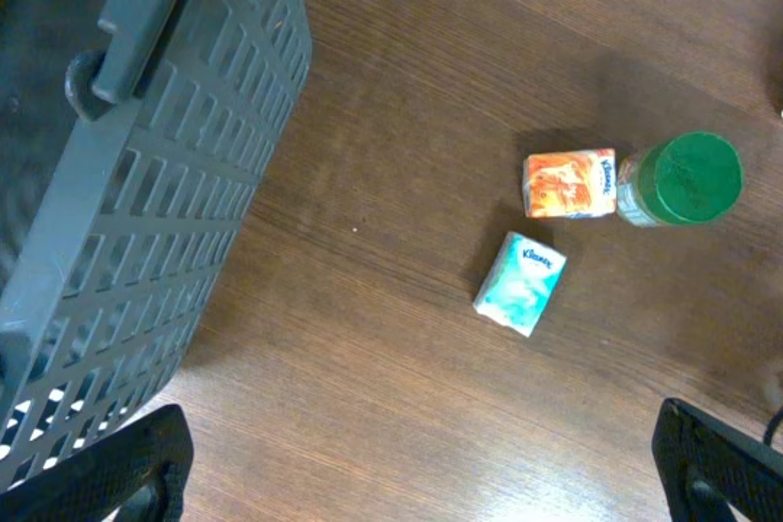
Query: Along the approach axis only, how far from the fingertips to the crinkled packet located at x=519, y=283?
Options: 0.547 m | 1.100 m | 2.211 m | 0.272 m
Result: 0.272 m
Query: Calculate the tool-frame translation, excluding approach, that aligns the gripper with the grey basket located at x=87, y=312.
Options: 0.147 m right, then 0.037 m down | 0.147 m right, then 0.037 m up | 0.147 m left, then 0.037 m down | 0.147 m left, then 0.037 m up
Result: 0.147 m left, then 0.037 m down
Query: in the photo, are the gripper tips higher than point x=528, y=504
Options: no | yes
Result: yes
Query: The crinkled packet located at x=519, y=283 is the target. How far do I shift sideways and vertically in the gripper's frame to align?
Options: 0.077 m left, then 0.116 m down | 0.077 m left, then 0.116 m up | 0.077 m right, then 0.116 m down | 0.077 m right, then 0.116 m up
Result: 0.077 m right, then 0.116 m down
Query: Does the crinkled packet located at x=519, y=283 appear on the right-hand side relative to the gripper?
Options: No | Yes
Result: Yes
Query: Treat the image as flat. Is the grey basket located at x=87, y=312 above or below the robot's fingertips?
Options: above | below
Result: above
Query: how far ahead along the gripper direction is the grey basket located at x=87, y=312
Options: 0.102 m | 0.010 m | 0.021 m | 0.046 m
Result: 0.102 m
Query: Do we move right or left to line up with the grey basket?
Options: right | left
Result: left
